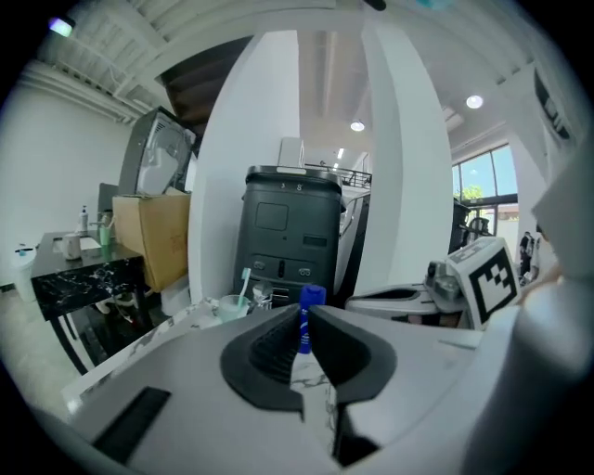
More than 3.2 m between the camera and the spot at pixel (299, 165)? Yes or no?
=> No
